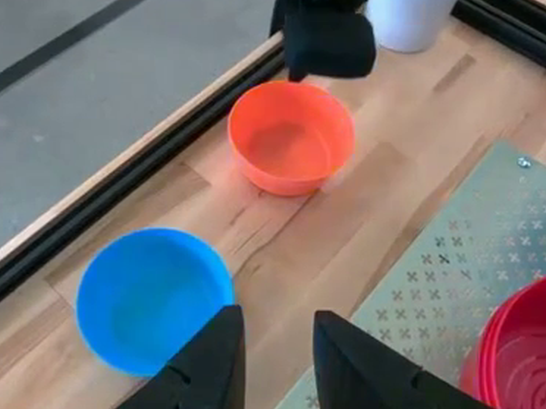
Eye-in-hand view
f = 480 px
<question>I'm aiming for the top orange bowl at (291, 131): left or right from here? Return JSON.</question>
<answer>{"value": "right"}</answer>
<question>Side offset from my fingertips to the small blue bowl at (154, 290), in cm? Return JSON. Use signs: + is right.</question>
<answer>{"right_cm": -8.6}</answer>
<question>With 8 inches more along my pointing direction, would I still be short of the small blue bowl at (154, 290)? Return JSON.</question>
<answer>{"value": true}</answer>
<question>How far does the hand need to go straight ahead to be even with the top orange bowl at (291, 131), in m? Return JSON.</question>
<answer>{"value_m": 0.409}</answer>
